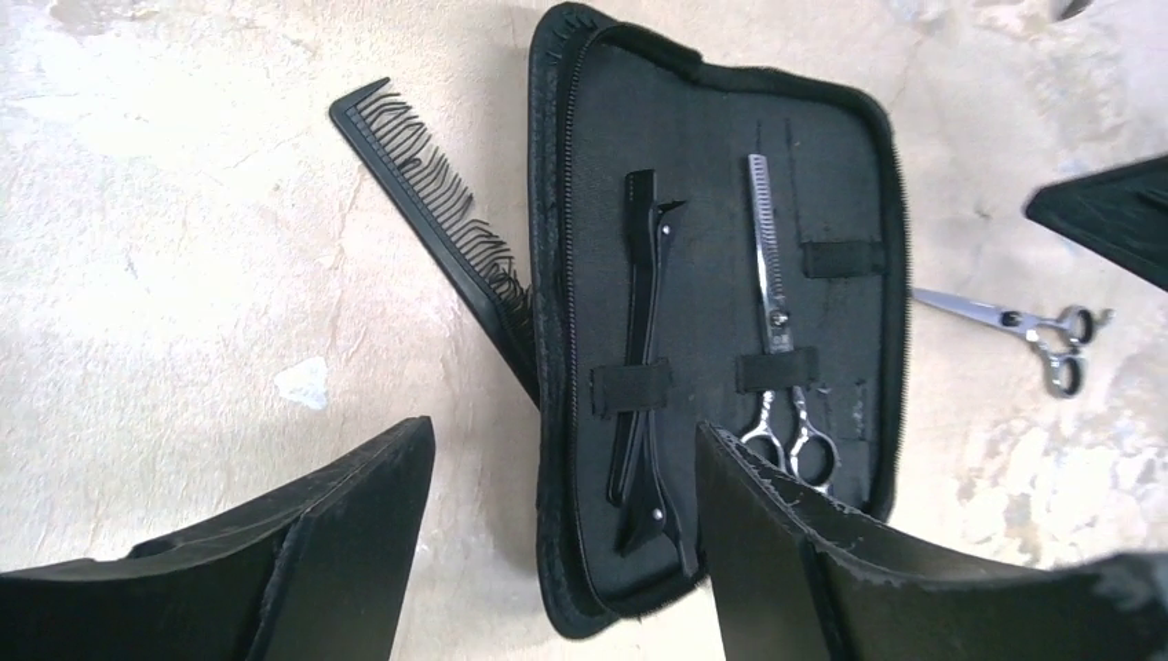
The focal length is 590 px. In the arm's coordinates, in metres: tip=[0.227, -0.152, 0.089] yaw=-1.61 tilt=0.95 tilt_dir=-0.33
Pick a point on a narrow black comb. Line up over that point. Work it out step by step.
Narrow black comb: pixel (379, 124)
Where the gripper would land: (493, 410)
Error right in the image ≈ -0.043 m
Error up in the image ≈ 0.099 m
Image right, in the arm's axes = (cos(yaw), sin(yaw)) = (cos(-1.61), sin(-1.61)) = (-0.039, -0.999)
Image up, in the arm's axes = (-sin(yaw), cos(yaw)) = (0.999, -0.039)
Move = error right × image right + error up × image up = -0.043 × (-0.039, -0.999) + 0.099 × (0.999, -0.039) = (0.101, 0.039) m
Goal = tip + move = (0.227, -0.152) + (0.101, 0.039) = (0.328, -0.113) m
Length of the move = √(0.101² + 0.039²) = 0.108 m
Lined up before moving (within 0.02 m)? 0.108 ≥ 0.02, so no
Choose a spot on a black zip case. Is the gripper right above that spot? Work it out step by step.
Black zip case: pixel (650, 120)
Where the gripper would land: (493, 410)
Error right in the image ≈ 0.055 m
Error up in the image ≈ 0.111 m
Image right, in the arm's axes = (cos(yaw), sin(yaw)) = (cos(-1.61), sin(-1.61)) = (-0.039, -0.999)
Image up, in the arm's axes = (-sin(yaw), cos(yaw)) = (0.999, -0.039)
Move = error right × image right + error up × image up = 0.055 × (-0.039, -0.999) + 0.111 × (0.999, -0.039) = (0.109, -0.059) m
Goal = tip + move = (0.227, -0.152) + (0.109, -0.059) = (0.336, -0.211) m
Length of the move = √(0.109² + (-0.059)²) = 0.124 m
Lined up (within 0.02 m)? 0.124 ≥ 0.02, so no
